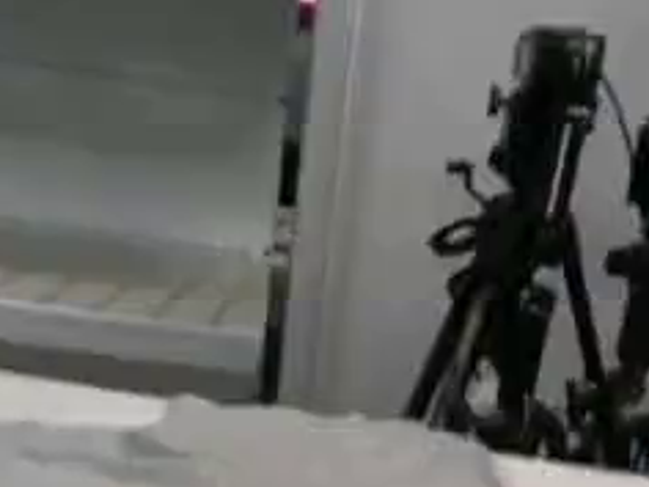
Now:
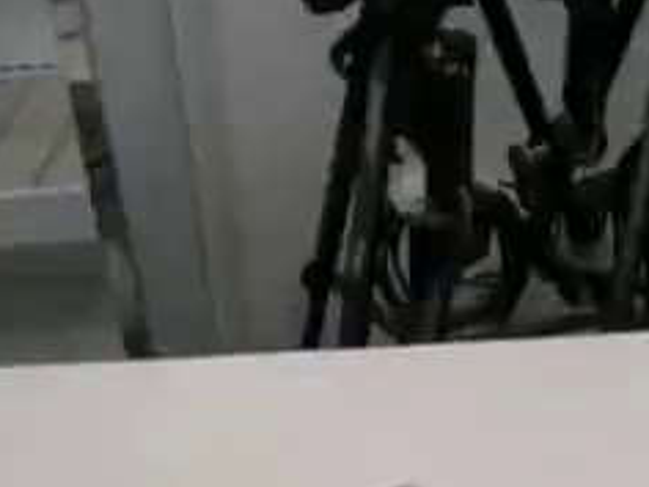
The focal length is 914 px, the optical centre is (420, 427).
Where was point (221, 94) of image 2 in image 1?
[347, 302]
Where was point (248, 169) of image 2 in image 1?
[353, 363]
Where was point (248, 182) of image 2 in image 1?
[351, 374]
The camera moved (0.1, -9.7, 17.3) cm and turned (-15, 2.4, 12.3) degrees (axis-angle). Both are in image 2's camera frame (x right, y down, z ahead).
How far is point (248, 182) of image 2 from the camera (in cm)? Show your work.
Match in image 1: (351, 374)
Lens distortion: small
With the camera's turn undone = (351, 374) rotated by (15, -2.4, -12.3) degrees = (271, 147)
Parallax in y = 147 − 182 = -35 px
Pixels from centre = 147 − 427 = -280 px
Depth = (focal length × move down − pixels from centre × move ahead) ÷ parallax = (914 × (-9.7) − (-280) × 17.3) ÷ (-35) = (-8865.8 − (-4844)) ÷ (-35) = -4021.8 ÷ (-35) = 114.9 cm
